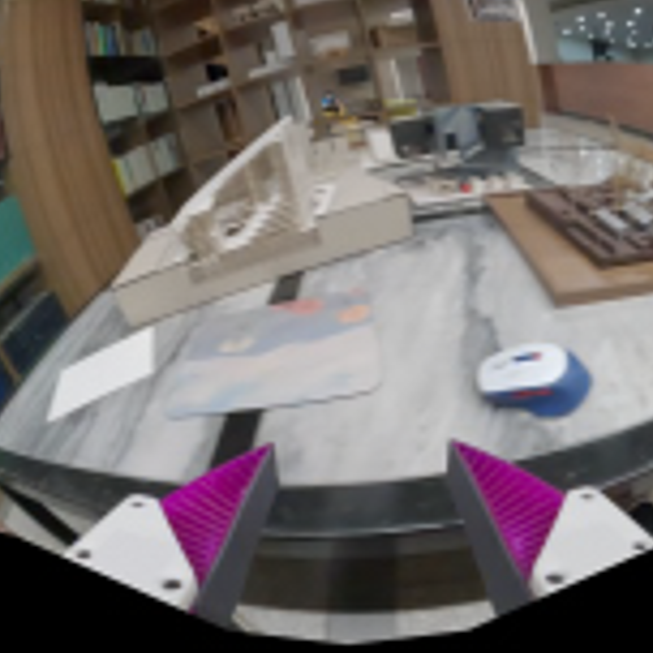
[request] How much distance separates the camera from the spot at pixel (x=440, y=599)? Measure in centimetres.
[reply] 55.3 centimetres.
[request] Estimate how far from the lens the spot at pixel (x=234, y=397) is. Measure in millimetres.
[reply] 408 millimetres.
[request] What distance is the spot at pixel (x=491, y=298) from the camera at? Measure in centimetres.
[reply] 44.8 centimetres.
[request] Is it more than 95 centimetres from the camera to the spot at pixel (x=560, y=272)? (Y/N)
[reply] N.
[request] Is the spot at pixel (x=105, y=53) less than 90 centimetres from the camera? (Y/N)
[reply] N.
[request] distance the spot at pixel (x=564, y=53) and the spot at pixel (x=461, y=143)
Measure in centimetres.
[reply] 707.7 centimetres.
